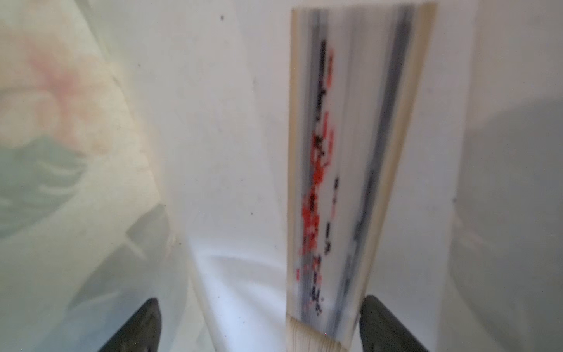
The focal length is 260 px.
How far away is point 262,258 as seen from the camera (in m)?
0.128

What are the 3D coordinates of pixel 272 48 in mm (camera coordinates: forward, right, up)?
(78, -3, 36)

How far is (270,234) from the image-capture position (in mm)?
120

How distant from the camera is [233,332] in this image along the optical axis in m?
0.165

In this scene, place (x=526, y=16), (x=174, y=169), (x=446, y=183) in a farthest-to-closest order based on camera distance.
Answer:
1. (x=174, y=169)
2. (x=446, y=183)
3. (x=526, y=16)

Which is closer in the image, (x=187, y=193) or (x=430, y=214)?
(x=430, y=214)

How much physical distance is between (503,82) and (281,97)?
59 mm

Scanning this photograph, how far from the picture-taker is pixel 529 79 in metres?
0.075

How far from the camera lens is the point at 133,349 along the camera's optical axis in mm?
77

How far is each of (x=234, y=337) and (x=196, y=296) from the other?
1.45 inches

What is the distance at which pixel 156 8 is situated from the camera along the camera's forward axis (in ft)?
0.249

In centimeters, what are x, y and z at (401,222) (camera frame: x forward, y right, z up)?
(10.1, 4.2, -1.5)

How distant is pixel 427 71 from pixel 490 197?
43 mm

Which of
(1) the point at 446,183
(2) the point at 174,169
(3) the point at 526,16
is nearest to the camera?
(3) the point at 526,16

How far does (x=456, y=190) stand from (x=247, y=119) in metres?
0.072

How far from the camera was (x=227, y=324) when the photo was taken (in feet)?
0.534

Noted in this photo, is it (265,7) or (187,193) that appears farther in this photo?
(187,193)

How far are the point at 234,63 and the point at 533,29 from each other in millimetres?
77

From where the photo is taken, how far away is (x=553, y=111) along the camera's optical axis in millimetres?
78

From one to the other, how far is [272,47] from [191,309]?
0.144 meters

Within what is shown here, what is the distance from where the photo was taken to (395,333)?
0.078 meters

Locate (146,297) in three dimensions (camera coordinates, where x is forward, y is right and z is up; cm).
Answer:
(12.0, -6.5, -5.4)

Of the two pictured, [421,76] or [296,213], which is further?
[296,213]
